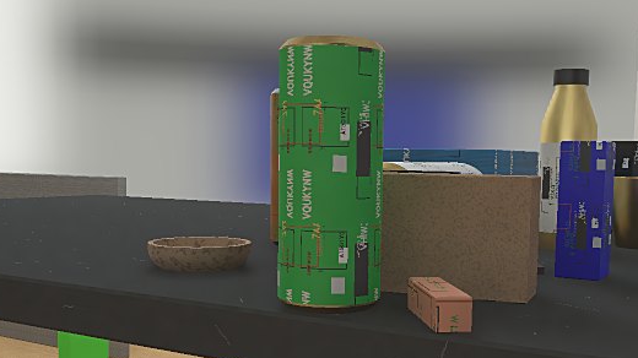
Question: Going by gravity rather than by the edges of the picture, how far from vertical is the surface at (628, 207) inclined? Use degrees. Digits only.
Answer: 11

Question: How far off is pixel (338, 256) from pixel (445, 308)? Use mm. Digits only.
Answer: 63

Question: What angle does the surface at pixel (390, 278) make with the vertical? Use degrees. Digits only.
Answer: 0

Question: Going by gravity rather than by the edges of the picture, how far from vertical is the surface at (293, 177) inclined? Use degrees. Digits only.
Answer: 0

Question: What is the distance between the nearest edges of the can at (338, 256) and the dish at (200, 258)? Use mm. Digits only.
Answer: 102

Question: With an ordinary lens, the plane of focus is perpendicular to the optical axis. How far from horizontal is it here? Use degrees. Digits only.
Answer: 88

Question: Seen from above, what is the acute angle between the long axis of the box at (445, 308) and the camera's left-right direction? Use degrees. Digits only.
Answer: 84

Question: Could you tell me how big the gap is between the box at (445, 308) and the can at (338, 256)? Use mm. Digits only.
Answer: 15

